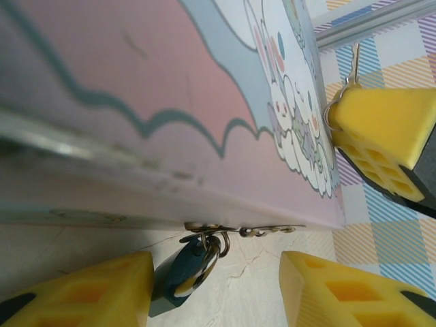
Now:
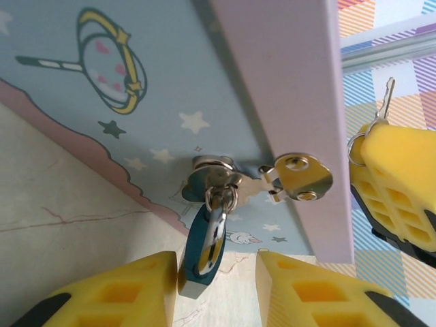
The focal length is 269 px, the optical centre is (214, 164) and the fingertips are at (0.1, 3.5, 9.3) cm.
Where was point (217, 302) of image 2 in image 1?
[232, 306]
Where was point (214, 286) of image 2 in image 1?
[227, 293]
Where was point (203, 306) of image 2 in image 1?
[218, 314]
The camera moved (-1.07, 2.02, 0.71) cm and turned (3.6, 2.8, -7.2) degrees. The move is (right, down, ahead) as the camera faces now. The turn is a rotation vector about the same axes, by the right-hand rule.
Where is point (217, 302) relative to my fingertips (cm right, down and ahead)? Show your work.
Same point in image 1: (232, 306)
Lens distortion: small
Corrected for the turn = (232, 306) rotated by (-3.6, -2.8, 7.2) degrees = (200, 329)
Shift in y = 329 - 302 = 27 px
Pixels from centre = 329 - 164 = 165 px
Depth = (focal length * move down - pixels from centre * move ahead) / shift = (269 * 2.02 - 165 * 0.71) / 27 = (543.38 - 117.15) / 27 = 426.23 / 27 = 15.8 cm
Right of the camera = (x - centre x) * depth / focal length = (217 - 214) * 15.8 / 269 = 0.2 cm
Down from the camera = (y - centre y) * depth / focal length = (302 - 164) * 15.8 / 269 = 8.1 cm
Offset = (right, down, depth) - fingertips = (0.2, 8.1, 15.8) - (0.1, 3.5, 9.3) = (0.1, 4.6, 6.5) cm
Would closing now pinch that exact spot? no
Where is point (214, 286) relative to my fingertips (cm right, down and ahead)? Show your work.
Same point in image 1: (227, 293)
Lens distortion: small
Corrected for the turn = (227, 293) rotated by (-3.6, -2.8, 7.2) degrees = (196, 314)
Shift in y = 314 - 286 = 28 px
Pixels from centre = 314 - 164 = 150 px
Depth = (focal length * move down - pixels from centre * move ahead) / shift = (269 * 2.02 - 150 * 0.71) / 28 = (543.38 - 106.5) / 28 = 436.88 / 28 = 15.6 cm
Right of the camera: about 0.1 cm
Down from the camera: about 7.2 cm
Offset = (right, down, depth) - fingertips = (0.1, 7.2, 15.6) - (0.1, 3.5, 9.3) = (0.0, 3.7, 6.3) cm
Would closing now pinch that exact spot? no
